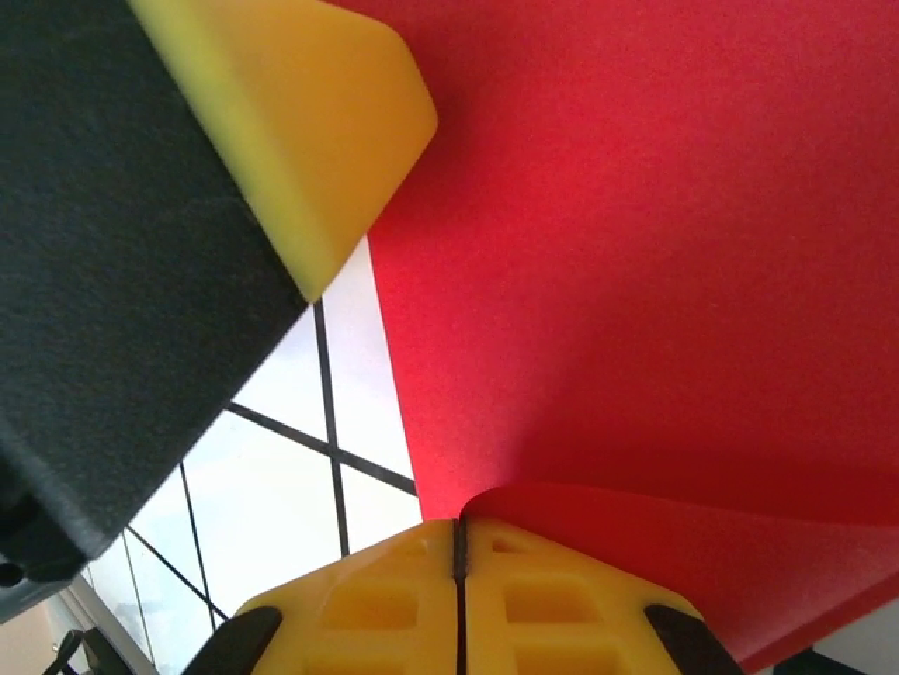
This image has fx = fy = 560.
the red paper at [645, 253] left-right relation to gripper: Right.
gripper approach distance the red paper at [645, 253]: 0.005 meters.
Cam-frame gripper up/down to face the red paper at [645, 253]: Up.
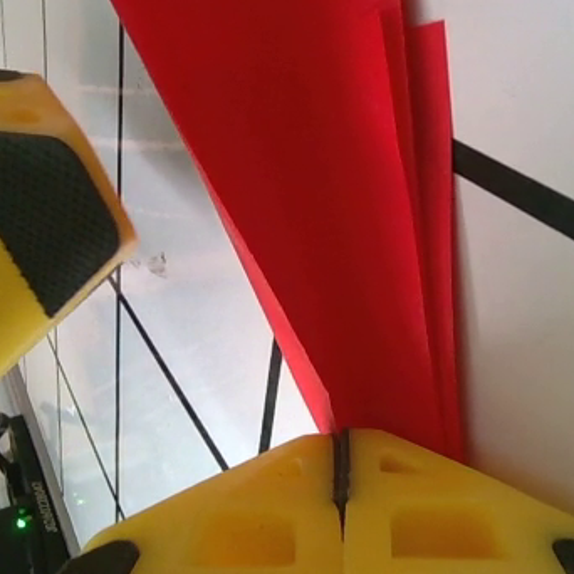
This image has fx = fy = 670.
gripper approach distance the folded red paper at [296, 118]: 0.024 meters.
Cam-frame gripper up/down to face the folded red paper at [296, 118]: Up.
